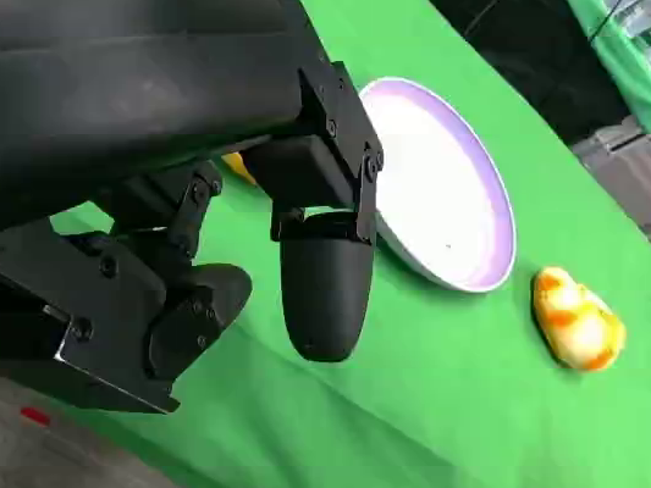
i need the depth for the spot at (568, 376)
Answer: ~453 mm
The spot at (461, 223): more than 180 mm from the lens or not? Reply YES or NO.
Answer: YES
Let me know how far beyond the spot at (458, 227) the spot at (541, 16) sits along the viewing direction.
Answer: ~510 mm
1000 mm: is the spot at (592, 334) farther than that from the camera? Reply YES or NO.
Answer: NO
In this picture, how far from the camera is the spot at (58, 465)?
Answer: ~814 mm
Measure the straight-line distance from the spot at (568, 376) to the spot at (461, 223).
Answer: ~179 mm
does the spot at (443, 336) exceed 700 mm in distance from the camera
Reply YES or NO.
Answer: NO
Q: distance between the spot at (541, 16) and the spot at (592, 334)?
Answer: ~749 mm
